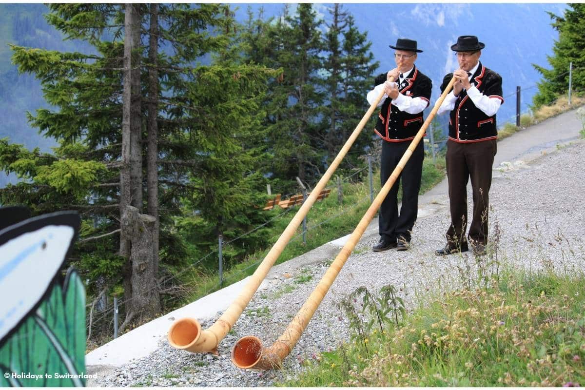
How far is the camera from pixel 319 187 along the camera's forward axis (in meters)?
4.67

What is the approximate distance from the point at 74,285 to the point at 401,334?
1.99 metres

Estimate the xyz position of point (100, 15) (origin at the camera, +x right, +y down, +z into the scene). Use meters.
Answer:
(-3.26, -3.04, 9.45)

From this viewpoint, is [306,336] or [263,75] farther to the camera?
[263,75]

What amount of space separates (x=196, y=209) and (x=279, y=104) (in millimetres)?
14513

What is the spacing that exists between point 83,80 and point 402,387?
771cm

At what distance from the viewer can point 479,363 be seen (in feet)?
10.3

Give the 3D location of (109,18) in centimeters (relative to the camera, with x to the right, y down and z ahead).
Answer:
(-336, -325, 1023)

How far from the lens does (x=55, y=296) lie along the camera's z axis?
244cm

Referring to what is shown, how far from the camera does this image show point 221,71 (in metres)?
9.15

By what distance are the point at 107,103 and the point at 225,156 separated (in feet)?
7.72

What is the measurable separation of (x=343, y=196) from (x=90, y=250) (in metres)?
6.32

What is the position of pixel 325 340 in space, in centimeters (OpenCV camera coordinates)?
(25, 109, 418)

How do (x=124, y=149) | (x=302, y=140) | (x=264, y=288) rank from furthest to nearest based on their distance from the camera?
(x=302, y=140), (x=124, y=149), (x=264, y=288)

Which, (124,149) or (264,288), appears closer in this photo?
(264,288)

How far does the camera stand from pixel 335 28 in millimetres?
26250

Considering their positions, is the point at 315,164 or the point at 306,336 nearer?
the point at 306,336

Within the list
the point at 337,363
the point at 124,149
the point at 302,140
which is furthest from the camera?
the point at 302,140

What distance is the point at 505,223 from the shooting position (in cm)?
693

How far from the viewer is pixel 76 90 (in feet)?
28.9

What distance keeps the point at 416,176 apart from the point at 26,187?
6234 mm

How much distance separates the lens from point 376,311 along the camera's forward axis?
12.7 feet

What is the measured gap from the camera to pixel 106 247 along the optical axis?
946 cm
